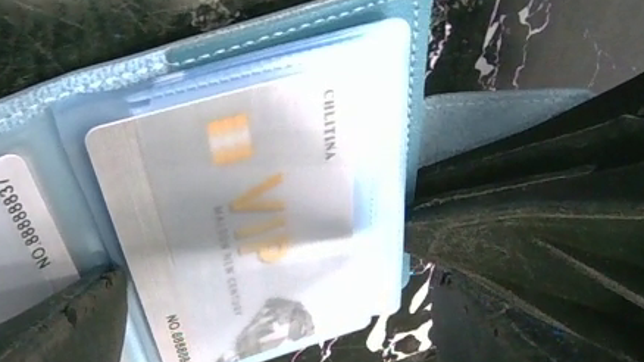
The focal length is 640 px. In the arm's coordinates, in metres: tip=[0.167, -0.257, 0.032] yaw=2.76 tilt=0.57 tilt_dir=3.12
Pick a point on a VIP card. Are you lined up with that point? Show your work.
VIP card: pixel (241, 214)
Where the gripper would land: (261, 261)
Offset right in the picture ~ -0.004 m
Offset up in the picture ~ 0.016 m
Picture right, in the arm's axes = (cos(yaw), sin(yaw)) = (cos(2.76), sin(2.76)) = (-0.928, 0.372)
Picture up, in the arm's axes = (-sin(yaw), cos(yaw)) = (-0.372, -0.928)
Move = offset right * picture right + offset up * picture up = -0.004 * (-0.928, 0.372) + 0.016 * (-0.372, -0.928) = (-0.002, -0.016) m
Goal = tip + move = (0.167, -0.257) + (-0.002, -0.016) = (0.165, -0.273) m
Length of the move = sqrt((-0.002)**2 + (-0.016)**2) = 0.016 m
Lined up (within 0.02 m)? 0.016 < 0.02, so yes
